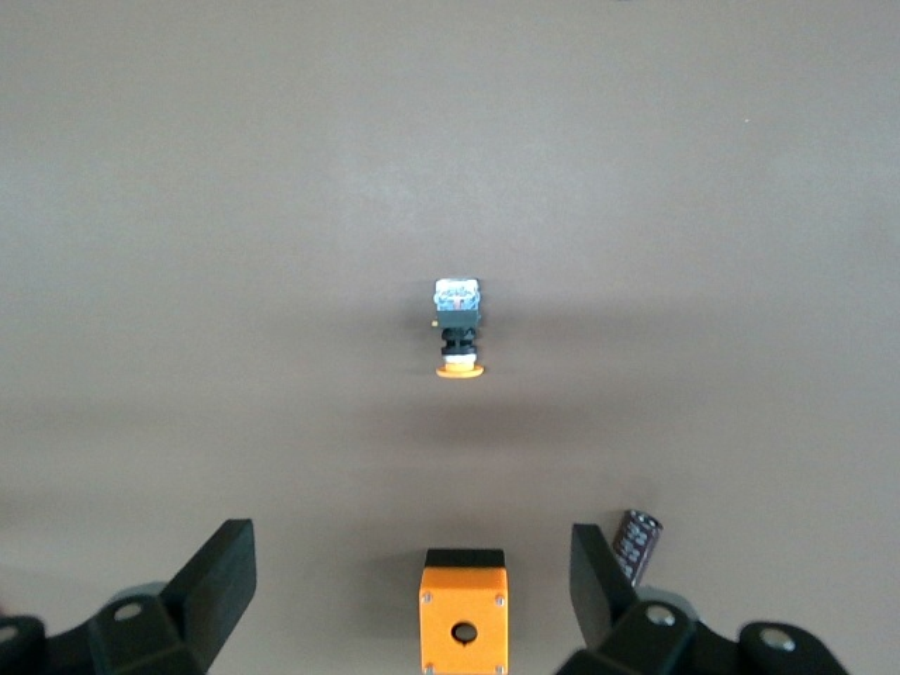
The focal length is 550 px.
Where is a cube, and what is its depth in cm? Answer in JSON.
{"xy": [461, 613], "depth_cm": 43.9}
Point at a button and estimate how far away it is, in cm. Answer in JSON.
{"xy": [459, 329], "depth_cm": 43.7}
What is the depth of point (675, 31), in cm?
41.5
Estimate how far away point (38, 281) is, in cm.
47.4
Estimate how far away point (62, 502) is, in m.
0.510
